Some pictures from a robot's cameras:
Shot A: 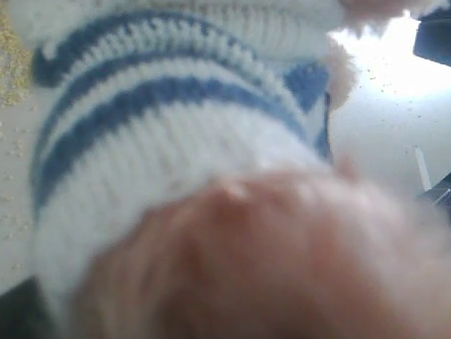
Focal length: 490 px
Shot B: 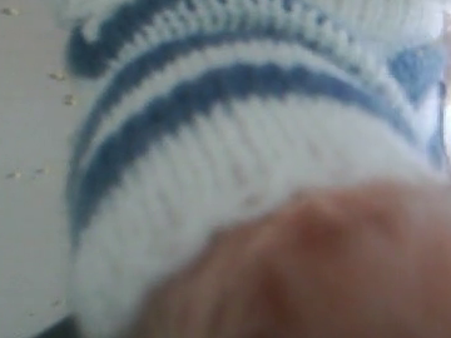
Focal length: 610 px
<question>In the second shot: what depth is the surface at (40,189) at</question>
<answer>21.6 cm.</answer>
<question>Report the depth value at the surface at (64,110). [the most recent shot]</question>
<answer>21.7 cm.</answer>
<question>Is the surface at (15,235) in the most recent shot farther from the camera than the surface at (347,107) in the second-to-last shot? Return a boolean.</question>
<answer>False</answer>
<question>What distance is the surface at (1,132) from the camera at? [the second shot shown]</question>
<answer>20.4 cm.</answer>
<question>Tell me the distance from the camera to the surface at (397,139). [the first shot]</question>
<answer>55.7 cm.</answer>
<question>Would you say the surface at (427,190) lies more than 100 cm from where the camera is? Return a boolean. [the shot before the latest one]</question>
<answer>False</answer>
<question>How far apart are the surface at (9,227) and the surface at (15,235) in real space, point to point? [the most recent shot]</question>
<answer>0.4 cm.</answer>
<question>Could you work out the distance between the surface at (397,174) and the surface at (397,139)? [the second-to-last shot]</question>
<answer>4.1 cm.</answer>
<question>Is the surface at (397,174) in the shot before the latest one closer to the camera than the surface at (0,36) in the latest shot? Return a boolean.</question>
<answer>False</answer>
